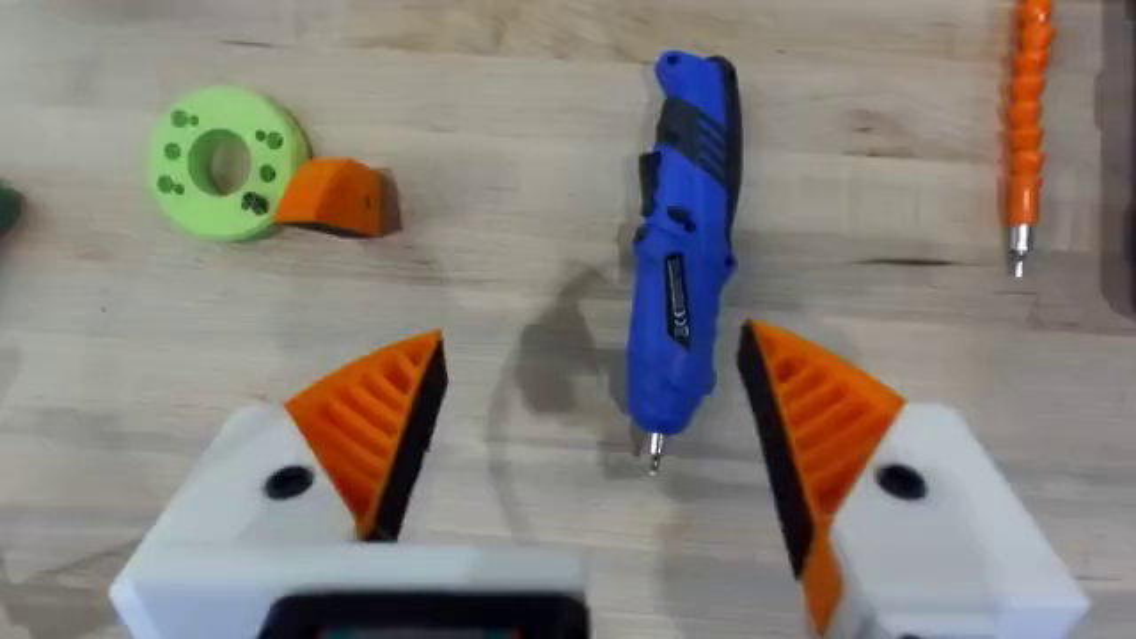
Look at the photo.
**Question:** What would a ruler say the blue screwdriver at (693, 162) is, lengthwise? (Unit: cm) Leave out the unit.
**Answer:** 20.0

